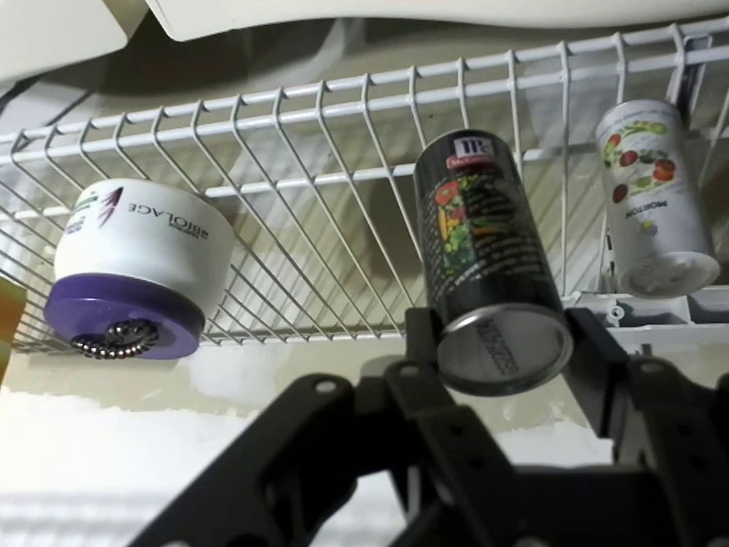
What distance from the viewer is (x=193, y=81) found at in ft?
2.780

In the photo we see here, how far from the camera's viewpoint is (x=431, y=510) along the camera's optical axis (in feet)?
0.287

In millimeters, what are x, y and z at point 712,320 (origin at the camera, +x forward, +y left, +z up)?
(408, -265, -36)

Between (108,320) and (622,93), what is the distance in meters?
0.301

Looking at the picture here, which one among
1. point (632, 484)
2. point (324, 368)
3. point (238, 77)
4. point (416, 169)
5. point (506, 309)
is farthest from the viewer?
point (238, 77)

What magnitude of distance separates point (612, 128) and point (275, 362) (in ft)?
1.391

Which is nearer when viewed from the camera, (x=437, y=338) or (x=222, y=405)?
(x=437, y=338)

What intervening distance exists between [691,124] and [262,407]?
0.456 metres

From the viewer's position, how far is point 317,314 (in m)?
0.516

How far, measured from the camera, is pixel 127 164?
1.132 ft

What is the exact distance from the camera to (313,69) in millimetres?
769

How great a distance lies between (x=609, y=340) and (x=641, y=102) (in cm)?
16.9

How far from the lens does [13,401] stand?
66.9 centimetres

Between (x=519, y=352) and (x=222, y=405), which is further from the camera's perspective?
(x=222, y=405)

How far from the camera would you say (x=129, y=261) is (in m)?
0.322

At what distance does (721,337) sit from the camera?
420 millimetres

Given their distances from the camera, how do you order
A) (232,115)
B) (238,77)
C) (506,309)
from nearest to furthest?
(506,309)
(232,115)
(238,77)

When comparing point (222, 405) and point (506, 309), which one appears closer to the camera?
point (506, 309)

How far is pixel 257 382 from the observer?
588mm

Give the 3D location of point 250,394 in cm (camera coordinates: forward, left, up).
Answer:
(58.4, 11.7, -12.6)

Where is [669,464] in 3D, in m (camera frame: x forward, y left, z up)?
(0.085, -0.048, -0.030)

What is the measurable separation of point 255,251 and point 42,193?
141 mm

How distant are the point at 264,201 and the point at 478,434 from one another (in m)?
0.293
